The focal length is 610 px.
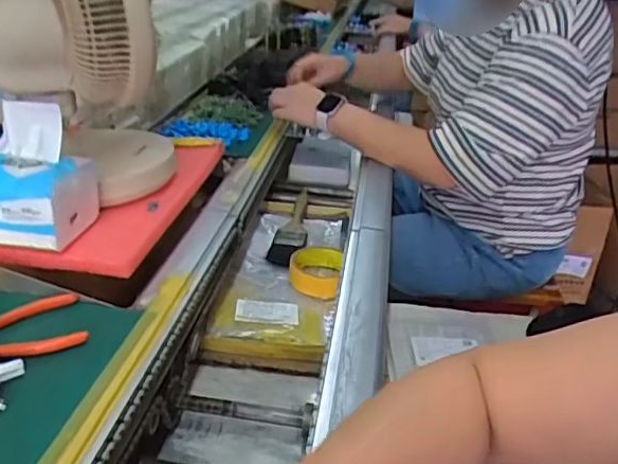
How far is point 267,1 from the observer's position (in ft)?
6.61

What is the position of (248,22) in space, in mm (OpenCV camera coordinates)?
(-202, -695, 2019)

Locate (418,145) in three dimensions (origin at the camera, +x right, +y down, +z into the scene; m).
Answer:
(0.174, -0.137, 0.965)

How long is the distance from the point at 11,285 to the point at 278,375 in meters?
0.28

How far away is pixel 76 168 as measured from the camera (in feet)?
1.96

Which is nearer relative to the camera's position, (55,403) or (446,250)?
(55,403)

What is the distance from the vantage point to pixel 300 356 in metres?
0.67

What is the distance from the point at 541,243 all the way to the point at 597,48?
325 mm

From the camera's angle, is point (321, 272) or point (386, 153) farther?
point (386, 153)

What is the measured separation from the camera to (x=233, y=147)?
966 millimetres

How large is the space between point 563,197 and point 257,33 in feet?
4.39

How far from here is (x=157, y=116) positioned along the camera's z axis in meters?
1.21

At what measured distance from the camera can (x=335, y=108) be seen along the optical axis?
3.004ft

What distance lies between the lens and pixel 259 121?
1.06 metres

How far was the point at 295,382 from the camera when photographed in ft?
2.16

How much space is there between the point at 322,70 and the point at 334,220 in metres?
0.38

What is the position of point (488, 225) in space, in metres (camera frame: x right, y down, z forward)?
(0.287, -0.011, 0.976)

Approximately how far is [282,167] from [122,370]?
58.7 centimetres

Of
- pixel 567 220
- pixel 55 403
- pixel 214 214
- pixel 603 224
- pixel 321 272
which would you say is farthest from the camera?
pixel 603 224

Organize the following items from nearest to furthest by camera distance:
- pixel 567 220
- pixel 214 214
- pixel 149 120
pixel 214 214, pixel 567 220, pixel 149 120

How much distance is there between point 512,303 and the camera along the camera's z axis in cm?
108.6

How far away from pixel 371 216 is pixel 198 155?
0.868ft

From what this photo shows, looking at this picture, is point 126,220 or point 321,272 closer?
point 126,220
